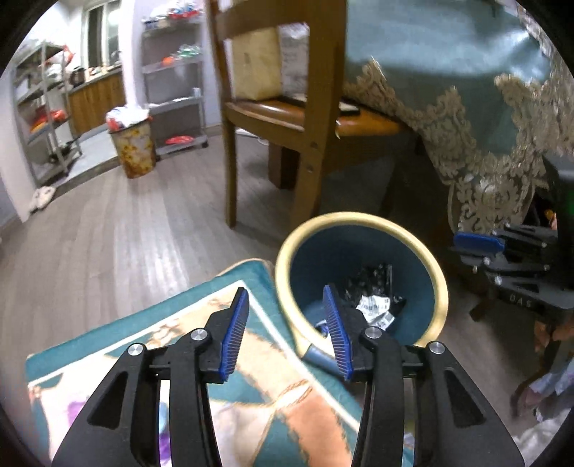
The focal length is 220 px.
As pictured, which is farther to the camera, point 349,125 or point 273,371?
point 349,125

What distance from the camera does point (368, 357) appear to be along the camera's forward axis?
6.7 centimetres

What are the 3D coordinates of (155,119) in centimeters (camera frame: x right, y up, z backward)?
(-75.6, 67.4, -95.9)

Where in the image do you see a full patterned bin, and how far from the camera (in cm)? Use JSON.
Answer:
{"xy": [135, 151], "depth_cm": 85.1}

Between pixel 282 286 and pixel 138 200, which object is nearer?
pixel 282 286

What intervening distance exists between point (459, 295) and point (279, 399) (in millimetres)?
684

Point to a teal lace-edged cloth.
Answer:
(466,93)

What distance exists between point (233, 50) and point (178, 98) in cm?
93.8

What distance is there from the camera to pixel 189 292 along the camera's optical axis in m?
0.28

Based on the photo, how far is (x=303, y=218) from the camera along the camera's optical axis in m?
0.40

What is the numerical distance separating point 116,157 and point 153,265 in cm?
121.1

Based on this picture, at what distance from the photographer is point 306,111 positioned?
26.9cm

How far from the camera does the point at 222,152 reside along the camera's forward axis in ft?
3.73

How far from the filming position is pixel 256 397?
0.20 metres

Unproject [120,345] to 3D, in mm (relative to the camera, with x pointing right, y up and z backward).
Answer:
(-227, -146, -208)

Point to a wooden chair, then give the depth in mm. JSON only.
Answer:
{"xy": [305, 119], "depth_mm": 279}

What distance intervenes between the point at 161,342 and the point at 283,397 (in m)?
0.17

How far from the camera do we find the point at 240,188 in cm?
88.6

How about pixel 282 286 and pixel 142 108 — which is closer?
pixel 282 286

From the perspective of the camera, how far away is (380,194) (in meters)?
0.93
